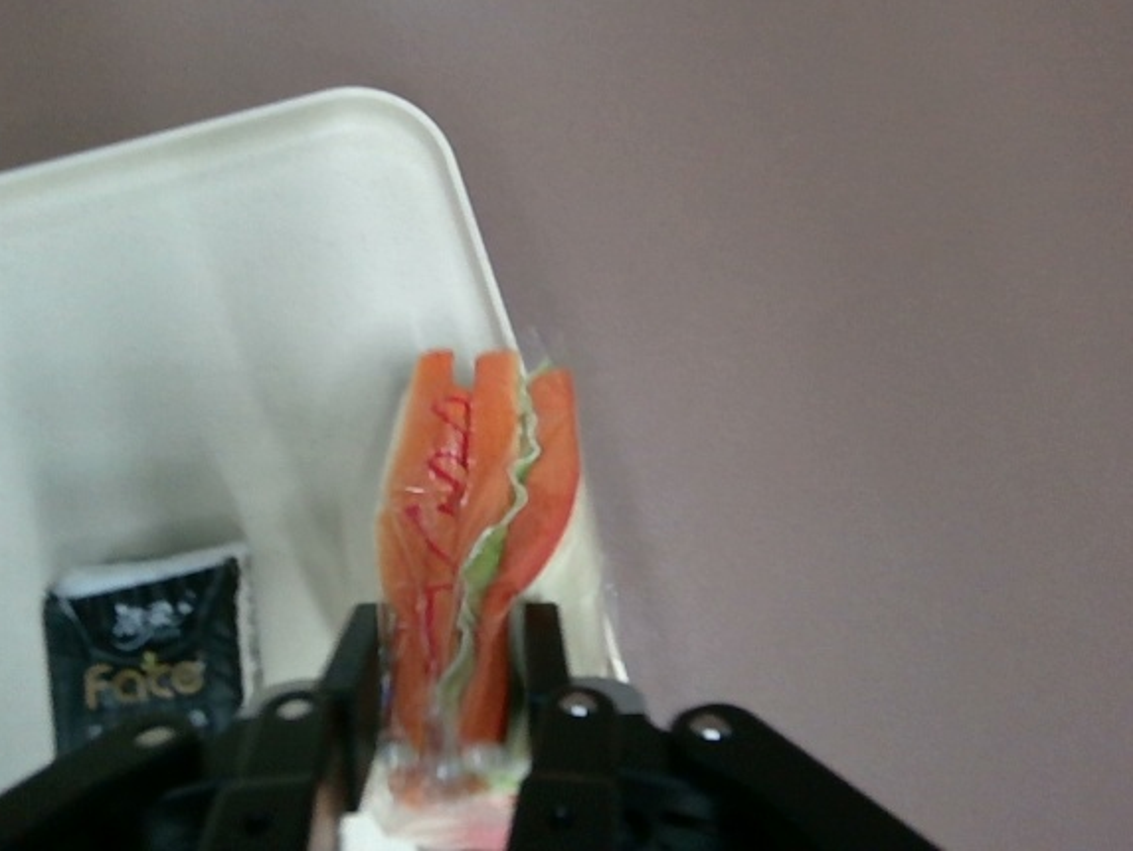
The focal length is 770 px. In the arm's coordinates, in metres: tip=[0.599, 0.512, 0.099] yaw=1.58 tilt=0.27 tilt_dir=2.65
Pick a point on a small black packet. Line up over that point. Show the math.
Small black packet: at (147, 661)
Spot straight below the gripper: (461, 638)
Offset right in the image ≈ -0.085 m
Offset up in the image ≈ -0.019 m
Image right, in the arm's axes = (cos(yaw), sin(yaw)) = (cos(1.58), sin(1.58)) = (-0.009, 1.000)
Image up, in the arm's axes = (-sin(yaw), cos(yaw)) = (-1.000, -0.009)
Move = offset right × image right + offset up × image up = -0.085 × (-0.009, 1.000) + (-0.019) × (-1.000, -0.009) = (0.020, -0.085) m
Target = tip + move = (0.599, 0.512) + (0.020, -0.085) = (0.619, 0.427) m
Length of the move = √(0.020² + (-0.085)²) = 0.087 m
Already lined up (within 0.02 m)? 0.087 ≥ 0.02, so no
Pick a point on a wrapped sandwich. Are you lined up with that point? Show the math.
Wrapped sandwich: at (471, 497)
Spot straight below the gripper: (461, 638)
Offset right in the image ≈ 0.004 m
Offset up in the image ≈ 0.028 m
Image right, in the arm's axes = (cos(yaw), sin(yaw)) = (cos(1.58), sin(1.58)) = (-0.009, 1.000)
Image up, in the arm's axes = (-sin(yaw), cos(yaw)) = (-1.000, -0.009)
Move = offset right × image right + offset up × image up = 0.004 × (-0.009, 1.000) + 0.028 × (-1.000, -0.009) = (-0.028, 0.004) m
Target = tip + move = (0.599, 0.512) + (-0.028, 0.004) = (0.571, 0.516) m
Length of the move = √((-0.028)² + 0.004²) = 0.028 m
Lined up (within 0.02 m)? 0.028 ≥ 0.02, so no
